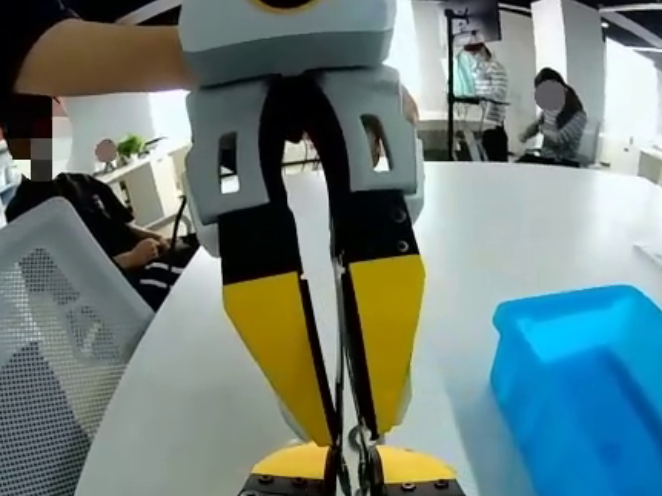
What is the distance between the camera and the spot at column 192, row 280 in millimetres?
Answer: 327
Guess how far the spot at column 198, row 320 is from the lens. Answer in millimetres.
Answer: 260
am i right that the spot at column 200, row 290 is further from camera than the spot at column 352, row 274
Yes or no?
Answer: yes
